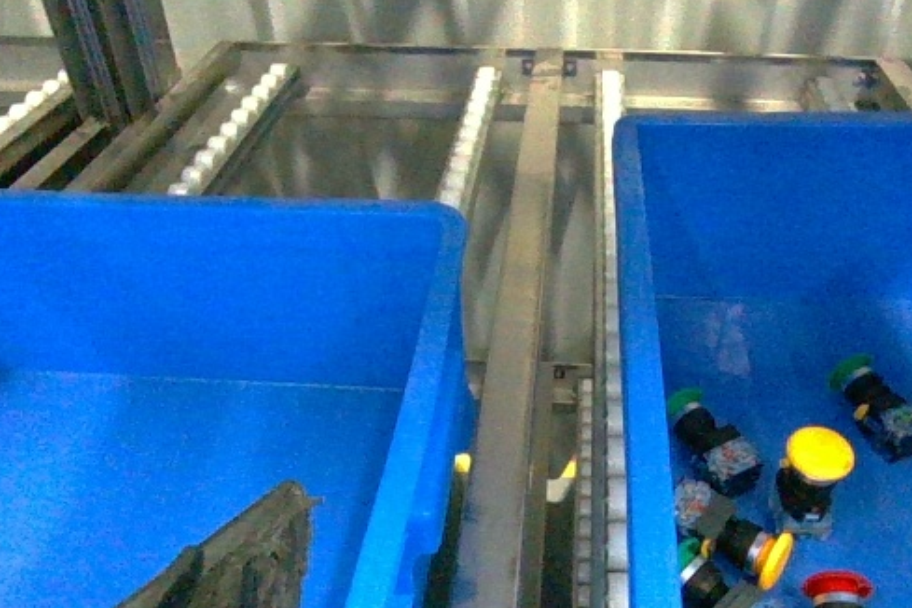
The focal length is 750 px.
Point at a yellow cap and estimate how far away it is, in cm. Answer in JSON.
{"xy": [819, 450], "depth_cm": 47.7}
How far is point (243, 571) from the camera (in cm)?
8.2
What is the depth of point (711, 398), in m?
0.58
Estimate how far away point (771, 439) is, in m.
0.55
